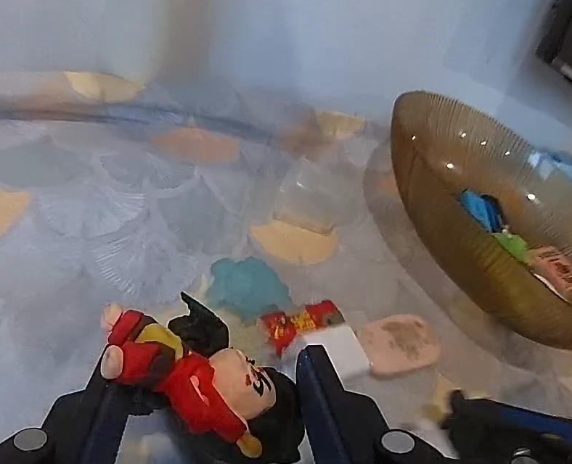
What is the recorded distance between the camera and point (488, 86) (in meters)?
0.476

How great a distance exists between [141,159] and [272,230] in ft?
0.297

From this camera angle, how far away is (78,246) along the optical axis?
20.0cm

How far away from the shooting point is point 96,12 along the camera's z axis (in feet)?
0.982

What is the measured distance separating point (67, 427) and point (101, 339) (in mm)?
112

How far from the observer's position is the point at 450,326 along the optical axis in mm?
270

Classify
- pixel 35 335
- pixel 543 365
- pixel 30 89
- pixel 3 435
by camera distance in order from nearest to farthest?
pixel 3 435
pixel 35 335
pixel 30 89
pixel 543 365

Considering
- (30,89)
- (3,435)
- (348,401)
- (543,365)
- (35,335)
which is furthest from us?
(543,365)

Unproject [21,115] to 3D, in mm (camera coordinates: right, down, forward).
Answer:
(-165, -76, 240)

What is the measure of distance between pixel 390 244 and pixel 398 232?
0.018 meters

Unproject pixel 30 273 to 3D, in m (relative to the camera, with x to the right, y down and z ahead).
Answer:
(-0.118, 0.019, 0.182)

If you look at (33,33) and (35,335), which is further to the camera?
(33,33)

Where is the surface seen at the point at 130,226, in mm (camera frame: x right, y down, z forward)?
(-79, -3, 218)

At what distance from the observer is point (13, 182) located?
8.27 inches

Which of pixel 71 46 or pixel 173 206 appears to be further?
pixel 71 46

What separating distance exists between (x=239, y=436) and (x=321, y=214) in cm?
21.7

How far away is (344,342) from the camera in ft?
0.647

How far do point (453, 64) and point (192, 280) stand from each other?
0.381 meters

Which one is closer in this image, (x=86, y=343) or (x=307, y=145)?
(x=86, y=343)

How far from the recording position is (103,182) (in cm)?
23.0

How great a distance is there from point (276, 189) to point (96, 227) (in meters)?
0.129

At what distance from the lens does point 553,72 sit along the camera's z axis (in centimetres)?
48.5

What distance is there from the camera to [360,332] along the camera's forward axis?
23.5 centimetres
